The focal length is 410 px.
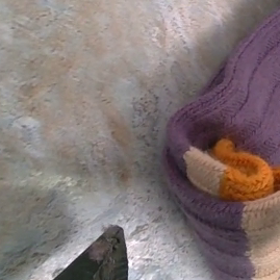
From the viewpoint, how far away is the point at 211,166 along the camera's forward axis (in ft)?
0.343

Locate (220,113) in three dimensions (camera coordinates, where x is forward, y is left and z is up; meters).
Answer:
(0.115, -0.023, 0.007)

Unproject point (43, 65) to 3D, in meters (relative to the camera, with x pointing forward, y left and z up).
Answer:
(0.101, 0.023, 0.018)

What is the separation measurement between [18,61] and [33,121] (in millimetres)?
14

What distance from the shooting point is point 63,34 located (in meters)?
0.102

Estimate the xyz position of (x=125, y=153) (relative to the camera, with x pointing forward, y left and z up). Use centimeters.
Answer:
(11.5, 0.4, -0.4)

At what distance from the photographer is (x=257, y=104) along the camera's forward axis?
4.88 inches

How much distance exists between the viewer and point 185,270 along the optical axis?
0.132 metres

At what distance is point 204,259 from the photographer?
136 millimetres

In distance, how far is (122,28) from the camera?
0.109 m

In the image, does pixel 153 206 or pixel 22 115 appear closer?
pixel 22 115

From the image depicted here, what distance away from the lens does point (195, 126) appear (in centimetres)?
11.2

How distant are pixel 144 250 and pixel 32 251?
0.032 metres

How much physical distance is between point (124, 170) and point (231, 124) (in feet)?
0.110

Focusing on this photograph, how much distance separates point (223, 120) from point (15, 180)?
5.6 cm

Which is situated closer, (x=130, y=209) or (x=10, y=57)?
(x=10, y=57)

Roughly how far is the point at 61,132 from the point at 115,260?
0.035 meters

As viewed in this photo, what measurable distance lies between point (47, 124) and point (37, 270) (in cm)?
3.6

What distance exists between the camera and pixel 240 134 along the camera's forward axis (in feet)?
0.399

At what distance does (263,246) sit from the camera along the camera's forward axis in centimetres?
10.5

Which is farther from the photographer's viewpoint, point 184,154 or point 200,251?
point 200,251
